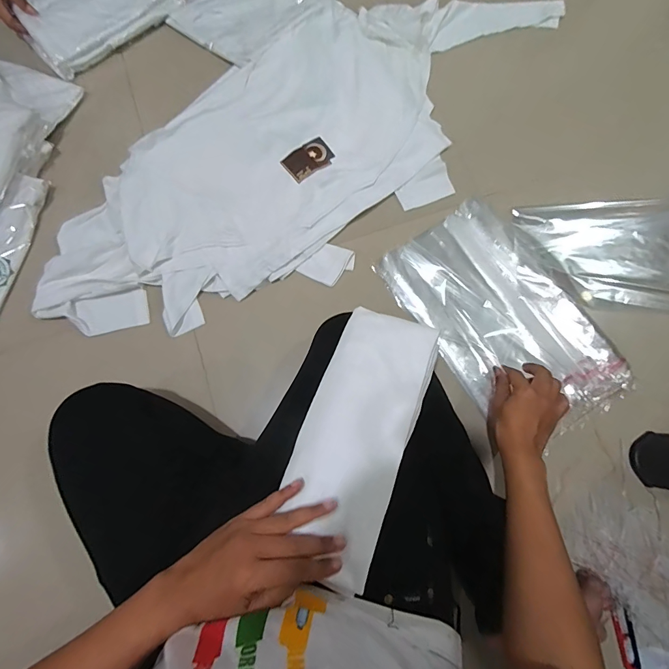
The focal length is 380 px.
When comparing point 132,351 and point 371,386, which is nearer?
point 371,386

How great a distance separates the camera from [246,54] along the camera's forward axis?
80.2cm

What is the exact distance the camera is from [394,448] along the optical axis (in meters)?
0.434

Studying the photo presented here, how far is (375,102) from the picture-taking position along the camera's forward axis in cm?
75.0

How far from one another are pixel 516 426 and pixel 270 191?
575 millimetres

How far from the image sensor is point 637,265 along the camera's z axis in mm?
695

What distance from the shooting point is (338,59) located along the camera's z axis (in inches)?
30.28

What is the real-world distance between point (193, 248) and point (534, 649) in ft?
2.372

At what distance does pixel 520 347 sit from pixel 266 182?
54.7cm

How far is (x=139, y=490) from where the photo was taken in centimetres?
56.6

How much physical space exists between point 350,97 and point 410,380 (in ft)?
1.968

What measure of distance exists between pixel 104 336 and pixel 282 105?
0.561m

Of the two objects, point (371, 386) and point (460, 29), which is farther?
point (460, 29)

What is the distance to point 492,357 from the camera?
2.155 ft

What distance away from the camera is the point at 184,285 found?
2.286ft

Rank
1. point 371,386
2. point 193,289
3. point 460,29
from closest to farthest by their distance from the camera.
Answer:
point 371,386, point 193,289, point 460,29

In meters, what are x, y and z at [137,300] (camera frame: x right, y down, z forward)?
(-0.363, -0.062, 0.707)

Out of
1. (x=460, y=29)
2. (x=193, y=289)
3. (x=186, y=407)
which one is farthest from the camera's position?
(x=460, y=29)

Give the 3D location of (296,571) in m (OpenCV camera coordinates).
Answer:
(-0.037, 0.228, 0.368)

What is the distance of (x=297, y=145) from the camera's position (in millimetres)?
737

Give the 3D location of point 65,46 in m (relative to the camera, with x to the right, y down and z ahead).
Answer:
(-0.565, -0.605, 0.805)

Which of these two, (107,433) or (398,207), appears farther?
(398,207)

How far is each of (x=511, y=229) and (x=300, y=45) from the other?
570 mm
